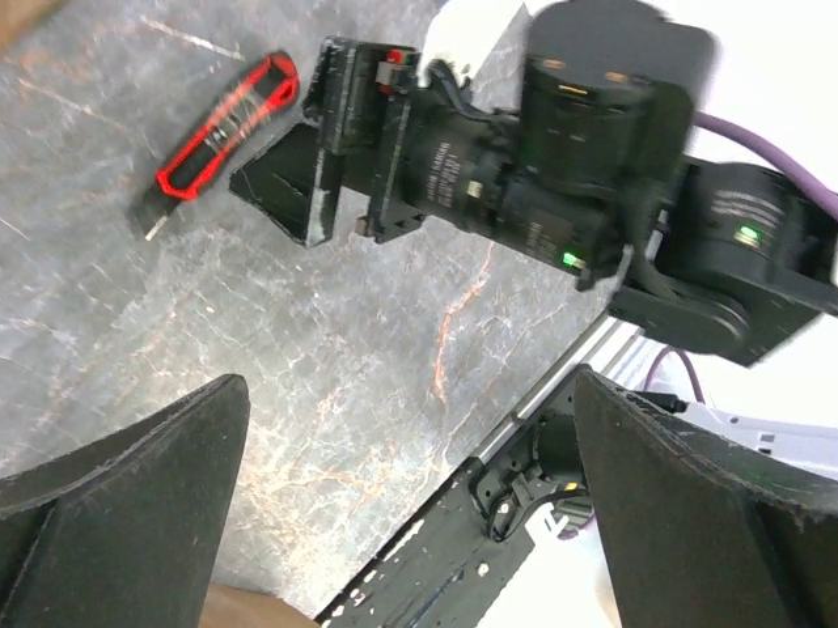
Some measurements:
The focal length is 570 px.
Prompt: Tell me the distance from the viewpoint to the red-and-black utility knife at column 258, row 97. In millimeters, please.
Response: The red-and-black utility knife at column 258, row 97 sits about 396 millimeters away.

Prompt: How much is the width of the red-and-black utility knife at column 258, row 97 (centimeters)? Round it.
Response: 3 centimeters

